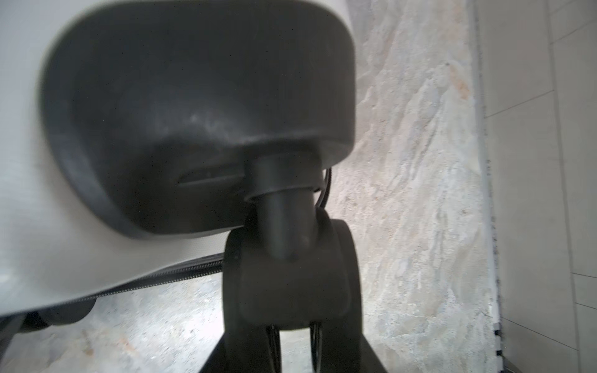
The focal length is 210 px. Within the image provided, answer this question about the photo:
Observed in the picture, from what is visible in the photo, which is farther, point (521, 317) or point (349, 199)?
point (521, 317)

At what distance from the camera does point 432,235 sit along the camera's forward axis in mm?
313

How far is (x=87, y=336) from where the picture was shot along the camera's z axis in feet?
0.828

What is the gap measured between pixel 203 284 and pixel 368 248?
0.229 m

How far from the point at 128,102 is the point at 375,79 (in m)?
0.345

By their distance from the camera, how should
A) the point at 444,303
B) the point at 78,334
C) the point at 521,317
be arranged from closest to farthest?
the point at 78,334 → the point at 444,303 → the point at 521,317

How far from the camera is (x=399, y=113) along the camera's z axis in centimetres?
31.3

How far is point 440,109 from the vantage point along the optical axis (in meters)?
0.321

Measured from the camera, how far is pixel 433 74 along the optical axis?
1.055 feet

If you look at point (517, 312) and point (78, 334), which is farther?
point (517, 312)

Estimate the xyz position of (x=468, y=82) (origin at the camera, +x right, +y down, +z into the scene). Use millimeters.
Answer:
(283, -174, 328)

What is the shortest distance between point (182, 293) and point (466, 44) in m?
0.541

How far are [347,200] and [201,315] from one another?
0.789 feet

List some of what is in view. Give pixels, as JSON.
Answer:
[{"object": "wheel", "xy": [287, 280]}]

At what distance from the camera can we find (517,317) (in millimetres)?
339

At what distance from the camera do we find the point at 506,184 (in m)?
0.352

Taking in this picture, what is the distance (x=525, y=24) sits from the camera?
321mm

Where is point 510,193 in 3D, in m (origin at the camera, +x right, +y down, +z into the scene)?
(0.370, -0.012, 0.346)
